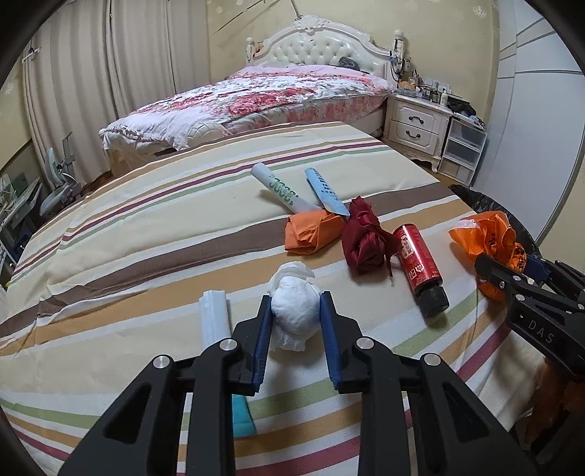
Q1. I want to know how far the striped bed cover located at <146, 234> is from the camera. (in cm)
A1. 19.7 cm

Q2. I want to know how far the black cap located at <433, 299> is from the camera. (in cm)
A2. 12.5 cm

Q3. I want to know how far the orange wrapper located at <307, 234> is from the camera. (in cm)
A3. 16.8 cm

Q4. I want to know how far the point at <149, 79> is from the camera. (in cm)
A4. 164.7 cm

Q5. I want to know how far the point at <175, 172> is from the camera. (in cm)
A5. 28.7 cm

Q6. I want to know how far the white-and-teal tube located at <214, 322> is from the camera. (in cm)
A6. 12.8 cm

